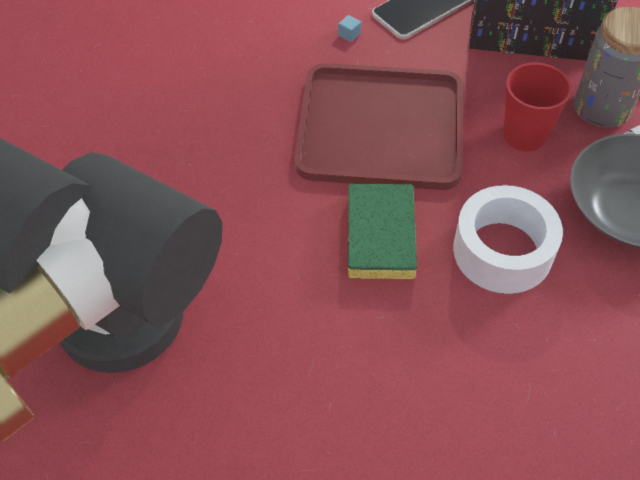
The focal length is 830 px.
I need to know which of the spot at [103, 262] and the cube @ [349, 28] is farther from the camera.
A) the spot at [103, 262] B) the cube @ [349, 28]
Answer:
B
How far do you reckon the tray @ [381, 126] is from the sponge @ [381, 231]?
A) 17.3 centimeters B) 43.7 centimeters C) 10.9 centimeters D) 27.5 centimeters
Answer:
A
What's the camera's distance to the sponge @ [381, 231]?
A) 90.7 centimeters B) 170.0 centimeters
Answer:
A
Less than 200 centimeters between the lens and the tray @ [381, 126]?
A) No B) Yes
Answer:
B
